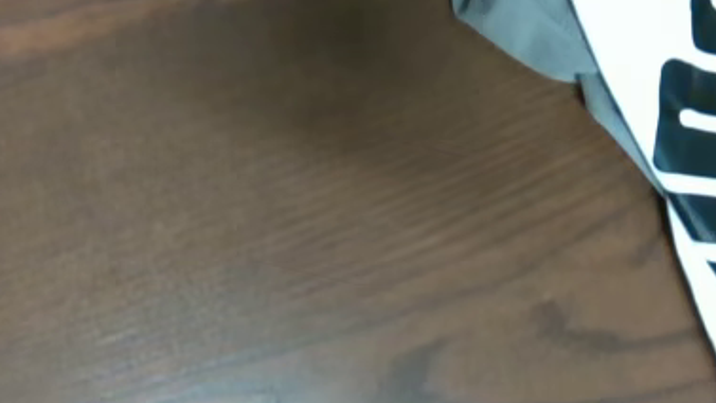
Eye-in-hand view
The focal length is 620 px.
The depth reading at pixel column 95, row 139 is 280 mm.
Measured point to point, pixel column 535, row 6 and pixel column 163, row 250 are 195 mm apart.
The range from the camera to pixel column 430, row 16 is 298 mm.
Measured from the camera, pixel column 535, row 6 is 270 mm away.
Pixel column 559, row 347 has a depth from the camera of 283 mm.
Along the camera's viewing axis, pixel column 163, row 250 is 276 mm out.
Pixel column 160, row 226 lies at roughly 277 mm from the camera.
